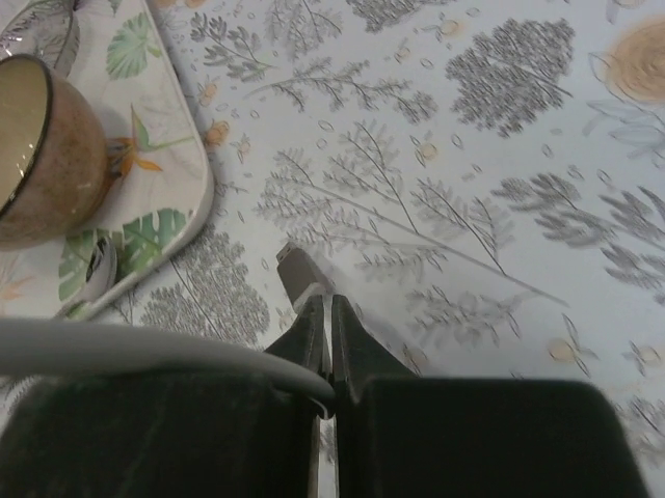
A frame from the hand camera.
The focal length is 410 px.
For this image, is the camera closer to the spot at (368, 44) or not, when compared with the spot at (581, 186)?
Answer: No
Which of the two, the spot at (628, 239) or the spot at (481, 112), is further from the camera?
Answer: The spot at (481, 112)
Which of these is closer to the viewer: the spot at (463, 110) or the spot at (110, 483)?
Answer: The spot at (110, 483)
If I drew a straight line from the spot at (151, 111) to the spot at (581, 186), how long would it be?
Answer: 11.1 in
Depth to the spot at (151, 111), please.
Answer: 11.8 in
